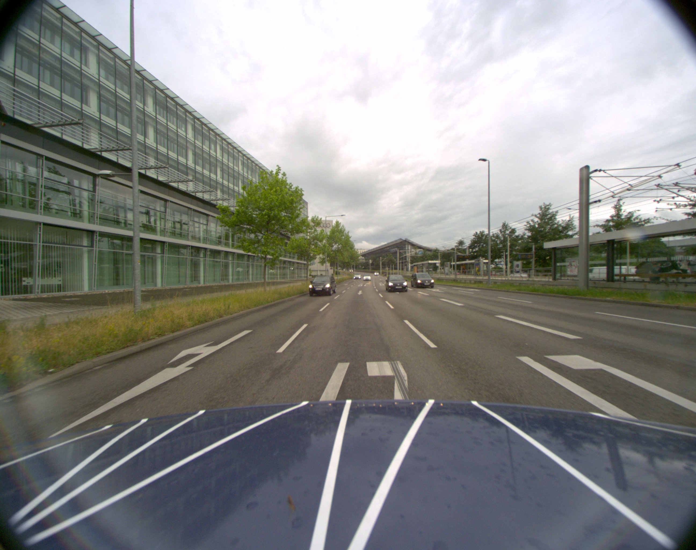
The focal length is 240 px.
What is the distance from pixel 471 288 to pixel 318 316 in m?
18.1

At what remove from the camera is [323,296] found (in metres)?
20.0

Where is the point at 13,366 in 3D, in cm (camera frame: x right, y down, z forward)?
(-569, 150, 414)

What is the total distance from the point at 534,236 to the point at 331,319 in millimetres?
51645

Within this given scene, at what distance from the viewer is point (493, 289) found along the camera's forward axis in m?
19.8

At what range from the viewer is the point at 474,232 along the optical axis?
70905 millimetres

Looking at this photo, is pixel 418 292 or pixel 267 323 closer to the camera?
pixel 267 323

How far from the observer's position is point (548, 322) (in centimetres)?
762

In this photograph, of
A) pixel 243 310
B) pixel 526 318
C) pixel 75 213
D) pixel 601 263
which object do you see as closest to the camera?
pixel 526 318

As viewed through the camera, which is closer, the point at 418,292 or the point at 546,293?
the point at 546,293

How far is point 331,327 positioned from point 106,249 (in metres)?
19.8

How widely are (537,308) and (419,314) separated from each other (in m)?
5.25

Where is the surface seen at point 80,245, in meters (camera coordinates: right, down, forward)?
(-17.49, -2.06, 15.90)

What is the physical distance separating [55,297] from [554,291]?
28.3 metres

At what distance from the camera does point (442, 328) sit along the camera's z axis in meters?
7.26

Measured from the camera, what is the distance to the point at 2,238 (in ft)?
43.9

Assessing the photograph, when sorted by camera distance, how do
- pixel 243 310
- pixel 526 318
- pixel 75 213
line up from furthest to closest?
pixel 75 213
pixel 243 310
pixel 526 318

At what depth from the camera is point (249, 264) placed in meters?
36.4

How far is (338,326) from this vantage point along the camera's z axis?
8.09 metres

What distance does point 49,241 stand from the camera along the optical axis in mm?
15192

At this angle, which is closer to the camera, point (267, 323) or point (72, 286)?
point (267, 323)

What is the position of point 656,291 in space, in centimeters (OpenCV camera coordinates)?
(1389, 63, 1106)

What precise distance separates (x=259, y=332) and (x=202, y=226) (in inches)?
939
